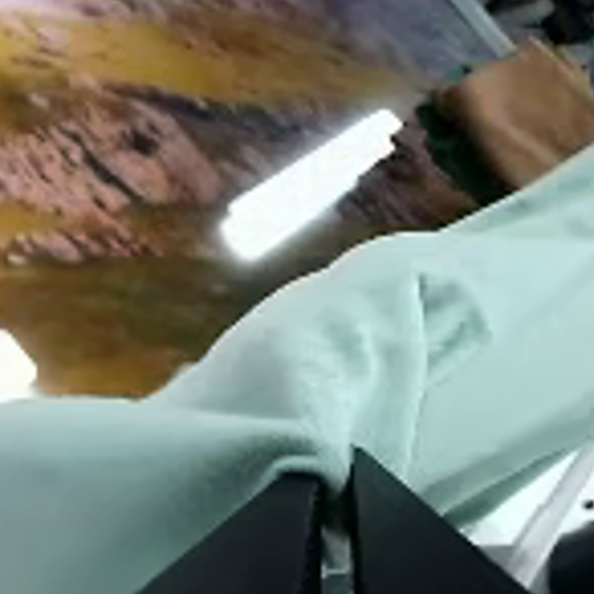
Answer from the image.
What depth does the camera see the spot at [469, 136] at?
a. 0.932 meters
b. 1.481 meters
a
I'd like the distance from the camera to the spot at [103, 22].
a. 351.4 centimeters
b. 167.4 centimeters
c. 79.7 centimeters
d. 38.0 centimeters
c
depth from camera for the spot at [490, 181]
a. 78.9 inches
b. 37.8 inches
b
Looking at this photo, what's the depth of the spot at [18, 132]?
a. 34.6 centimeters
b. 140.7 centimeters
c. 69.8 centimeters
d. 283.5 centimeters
c
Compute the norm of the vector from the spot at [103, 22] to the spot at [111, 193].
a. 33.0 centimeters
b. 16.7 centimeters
b
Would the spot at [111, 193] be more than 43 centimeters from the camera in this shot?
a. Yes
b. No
a
